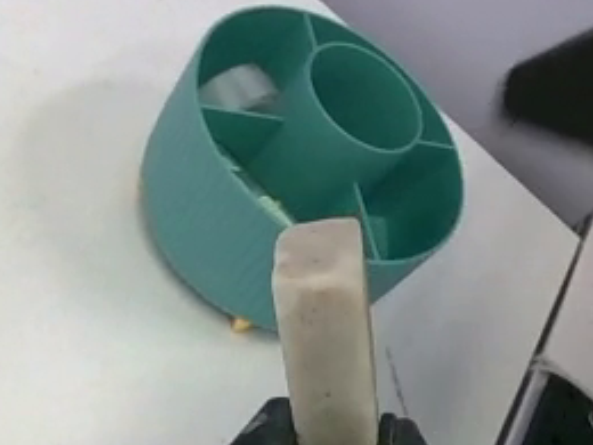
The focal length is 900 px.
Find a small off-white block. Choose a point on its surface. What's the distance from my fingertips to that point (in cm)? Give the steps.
Where the fingertips would meet: pixel (340, 432), depth ≈ 14.9 cm
Small off-white block: pixel (322, 306), depth ≈ 11.8 cm
Forward = object depth - fingertip depth = 11.8 - 14.9 = -3.1 cm
Right of the fingertips ≈ -0.1 cm
Down from the fingertips ≈ -2.0 cm
Straight-line distance = √(forward² + right² + down²) = √((-3.1)² + (-0.1)² + (-2.0)²) = 3.7 cm
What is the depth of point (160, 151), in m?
0.408
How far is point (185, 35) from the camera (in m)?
0.538
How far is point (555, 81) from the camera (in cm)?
17.8
